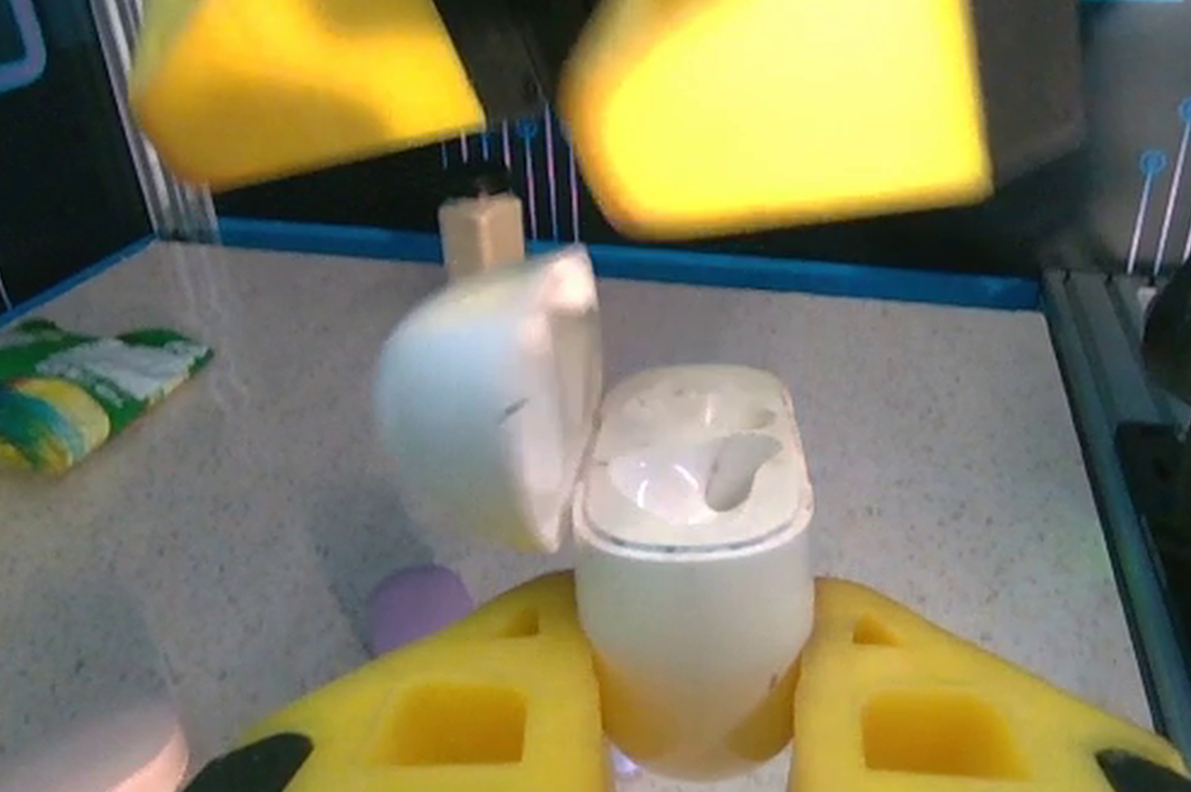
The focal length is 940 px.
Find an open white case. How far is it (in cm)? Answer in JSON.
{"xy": [689, 556], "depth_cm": 6.8}
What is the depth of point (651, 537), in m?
0.070
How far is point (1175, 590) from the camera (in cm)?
39.4
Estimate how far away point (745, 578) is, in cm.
6.8
